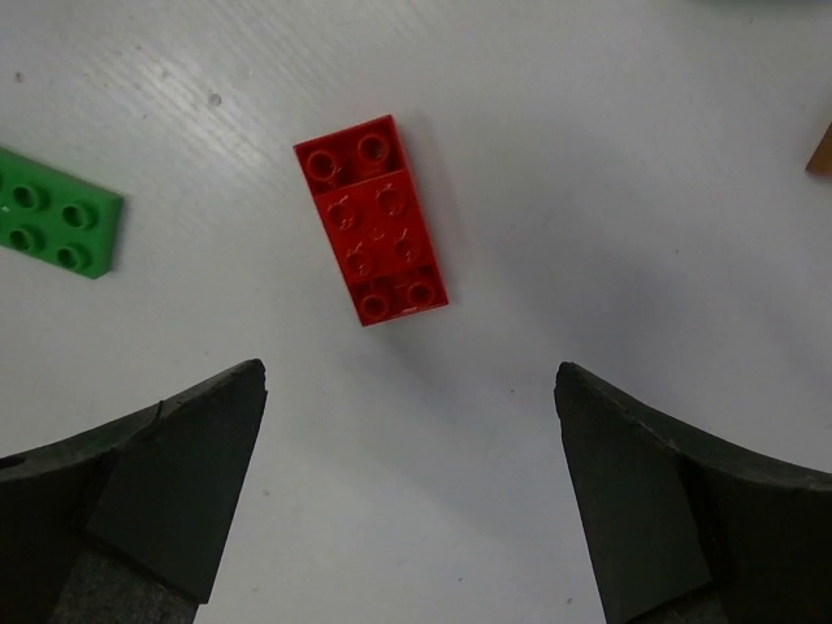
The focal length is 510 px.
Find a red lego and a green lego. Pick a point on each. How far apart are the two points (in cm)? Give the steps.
Red lego: at (372, 219), depth ≈ 16.2 cm
Green lego: at (59, 216), depth ≈ 17.1 cm
Gap in the image plane ≈ 10.7 cm
Depth gap = 17.1 − 16.2 = 0.9 cm
Straight-line distance = √(gap in the image plane² + depth gap²) = √(10.7² + 0.9²) = 10.7 cm
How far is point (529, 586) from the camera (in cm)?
25.8
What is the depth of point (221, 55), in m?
0.159
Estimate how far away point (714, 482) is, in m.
0.065
